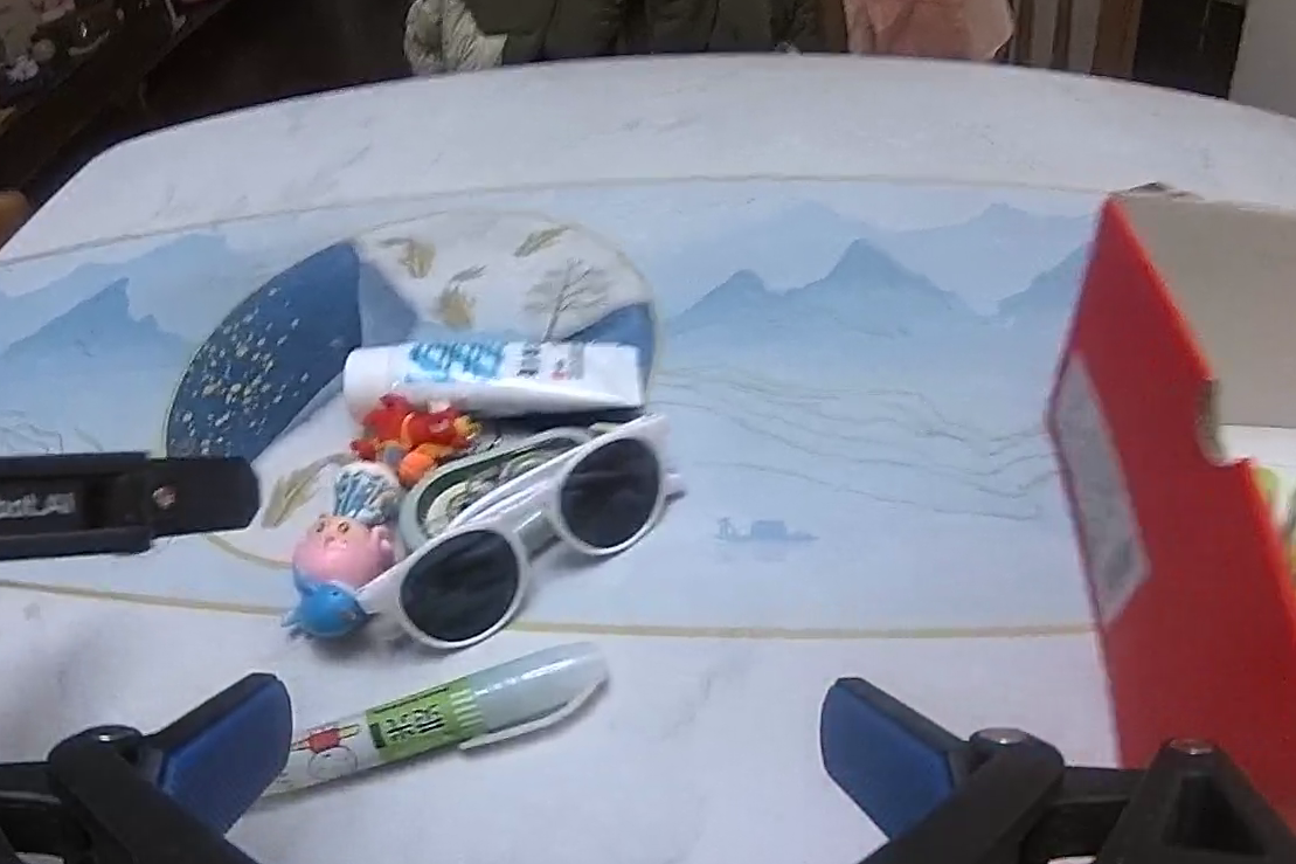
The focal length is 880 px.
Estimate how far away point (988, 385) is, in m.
0.345
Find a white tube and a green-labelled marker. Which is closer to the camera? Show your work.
White tube: pixel (494, 373), depth ≈ 35.3 cm
Green-labelled marker: pixel (451, 720), depth ≈ 26.7 cm
Depths: 26.7 < 35.3
Closer to the camera: green-labelled marker
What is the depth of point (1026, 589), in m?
0.280
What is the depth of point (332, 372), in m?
0.414
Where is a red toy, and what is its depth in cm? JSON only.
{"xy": [416, 434], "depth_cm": 34.8}
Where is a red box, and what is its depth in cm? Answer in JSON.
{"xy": [1176, 527], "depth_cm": 20.7}
